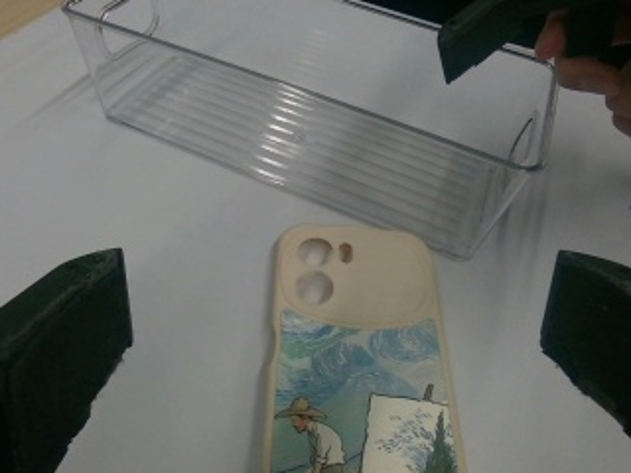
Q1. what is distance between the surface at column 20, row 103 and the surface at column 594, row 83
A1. approx. 33.7cm

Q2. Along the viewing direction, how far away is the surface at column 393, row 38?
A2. approx. 36.9cm

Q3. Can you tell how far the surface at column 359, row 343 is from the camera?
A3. approx. 19.2cm

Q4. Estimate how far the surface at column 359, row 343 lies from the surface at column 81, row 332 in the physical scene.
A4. approx. 14.0cm

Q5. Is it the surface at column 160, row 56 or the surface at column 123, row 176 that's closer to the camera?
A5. the surface at column 123, row 176

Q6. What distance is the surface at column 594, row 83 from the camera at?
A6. approx. 19.9cm

